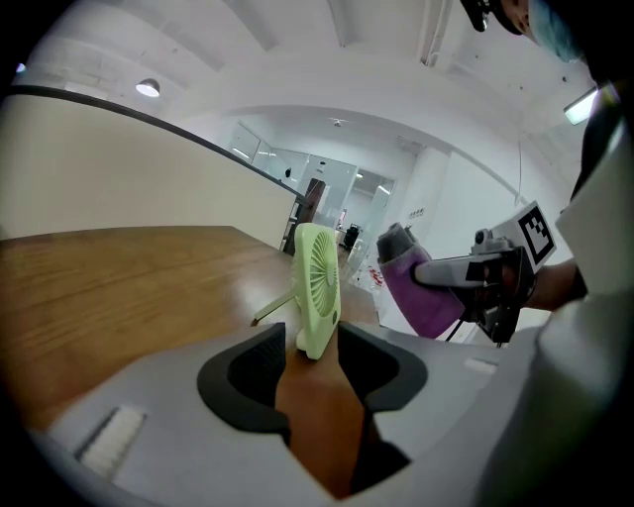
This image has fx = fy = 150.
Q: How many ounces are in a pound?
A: 16 ounces
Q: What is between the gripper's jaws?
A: A small light green fan is between the black jaws.
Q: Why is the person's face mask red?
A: The face mask isn't red; it's light blue.
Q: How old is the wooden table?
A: I can't tell the table's age from a photo.
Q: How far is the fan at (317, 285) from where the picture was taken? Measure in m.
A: ~0.16 metres
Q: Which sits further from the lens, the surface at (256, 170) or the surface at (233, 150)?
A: the surface at (233, 150)
